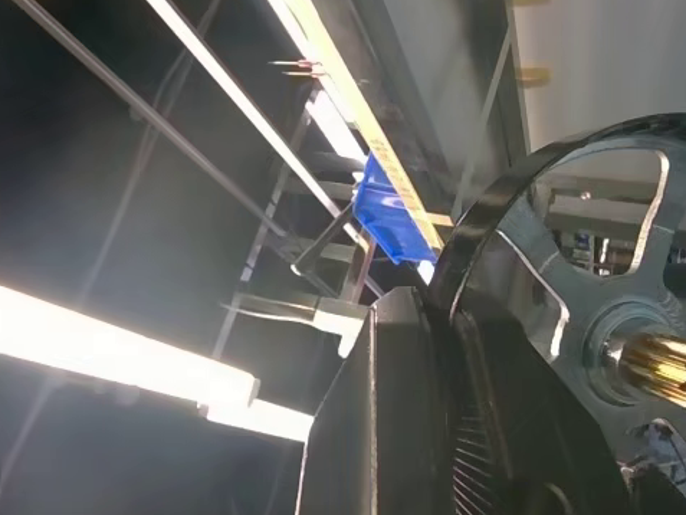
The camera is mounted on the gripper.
Would you say point (564, 435) is behind the spoked rotor @ (657, 312), depth-wise, from the camera's view? Write 1 for yes and 0 for no. 0
Which of point (475, 379) or point (573, 338) is the shorter distance from the camera? point (475, 379)
I want to know how far point (489, 449) is from the camera. (Unit: millimeters) Number only. 65
Does the gap between the lens and point (394, 345) exceed 40 mm? Write 1 for yes and 0 for no. 1
Estimate depth: point (468, 377). (Unit: millimeters) Number only. 74
